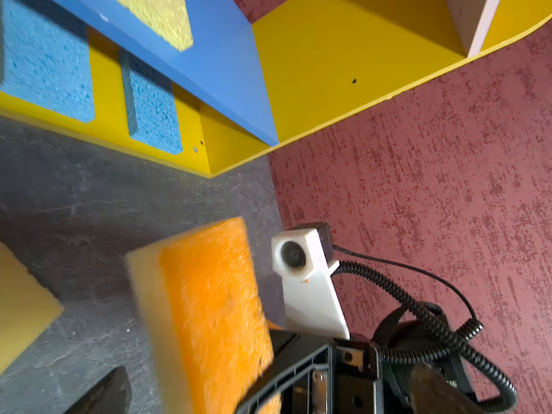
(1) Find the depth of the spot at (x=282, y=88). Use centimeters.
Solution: Its depth is about 44.1 cm.
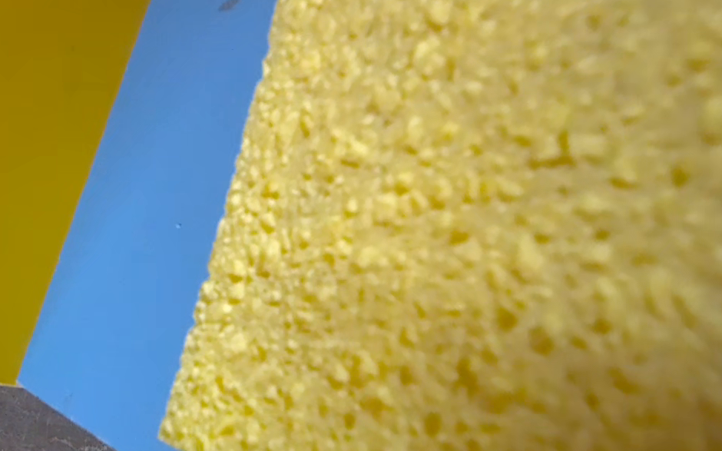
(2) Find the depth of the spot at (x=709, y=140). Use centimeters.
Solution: Its depth is about 7.5 cm.
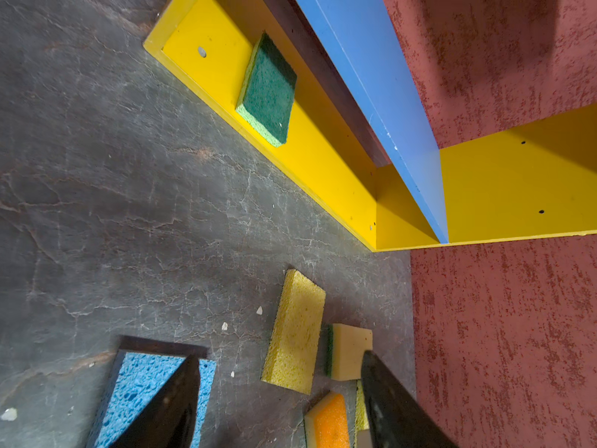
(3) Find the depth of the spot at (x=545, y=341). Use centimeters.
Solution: Its depth is about 62.1 cm.
